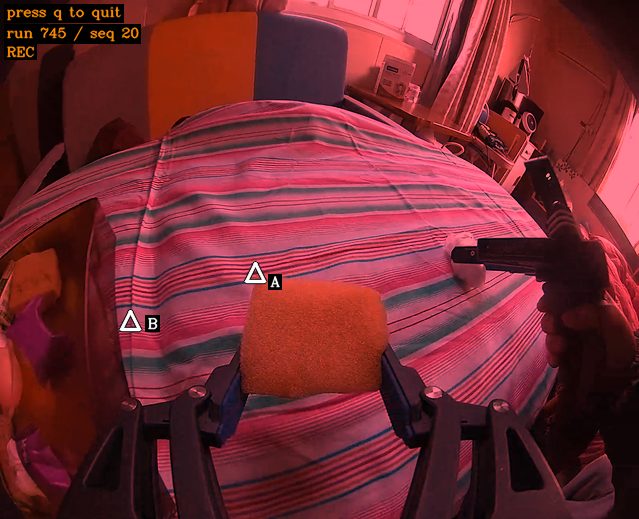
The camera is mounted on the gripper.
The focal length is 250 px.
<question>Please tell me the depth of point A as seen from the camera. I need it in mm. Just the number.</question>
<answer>213</answer>
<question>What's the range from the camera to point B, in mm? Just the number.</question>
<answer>161</answer>
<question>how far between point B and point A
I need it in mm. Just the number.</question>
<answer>121</answer>
